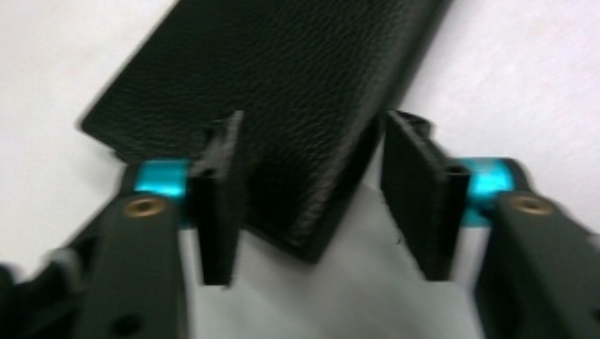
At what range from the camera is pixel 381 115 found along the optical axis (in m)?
0.105

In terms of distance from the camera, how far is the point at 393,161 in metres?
0.092

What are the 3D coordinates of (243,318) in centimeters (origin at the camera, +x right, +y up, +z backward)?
(-1.5, -4.1, -10.6)

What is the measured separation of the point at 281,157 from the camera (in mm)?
105

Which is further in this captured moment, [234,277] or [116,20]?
[116,20]

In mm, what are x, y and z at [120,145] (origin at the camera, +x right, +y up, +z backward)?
(-56, 8, -119)

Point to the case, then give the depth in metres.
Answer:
[299, 84], 0.113 metres

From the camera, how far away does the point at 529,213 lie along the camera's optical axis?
6.7 centimetres

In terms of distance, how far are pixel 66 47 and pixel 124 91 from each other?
88 millimetres

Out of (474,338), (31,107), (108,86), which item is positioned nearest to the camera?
(474,338)

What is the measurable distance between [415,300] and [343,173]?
3.6cm

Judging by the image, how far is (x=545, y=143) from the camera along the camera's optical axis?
10.6 centimetres

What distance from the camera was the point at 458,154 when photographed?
11.1cm

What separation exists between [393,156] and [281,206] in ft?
0.103

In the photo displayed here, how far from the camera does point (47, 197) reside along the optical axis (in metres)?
0.144

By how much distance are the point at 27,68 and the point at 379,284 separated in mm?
197

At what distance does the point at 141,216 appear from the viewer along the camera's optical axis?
0.208 feet

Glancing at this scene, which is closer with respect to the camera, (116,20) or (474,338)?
(474,338)
